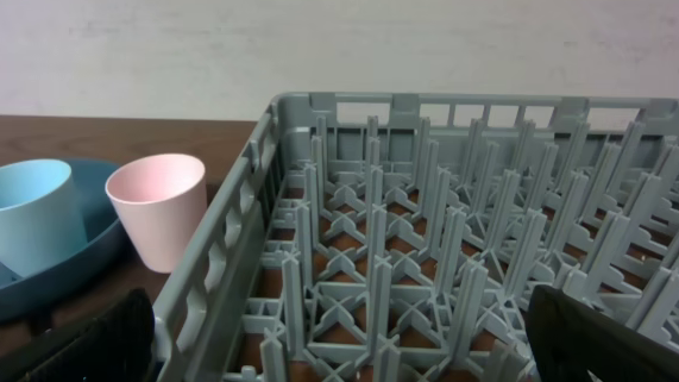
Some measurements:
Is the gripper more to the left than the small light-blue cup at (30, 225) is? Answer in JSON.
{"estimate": false}
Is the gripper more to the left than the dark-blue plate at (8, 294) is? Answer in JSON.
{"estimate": false}
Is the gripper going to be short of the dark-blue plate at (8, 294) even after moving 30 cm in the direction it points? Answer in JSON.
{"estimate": false}
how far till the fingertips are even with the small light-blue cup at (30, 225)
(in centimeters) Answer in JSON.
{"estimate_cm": 16.6}
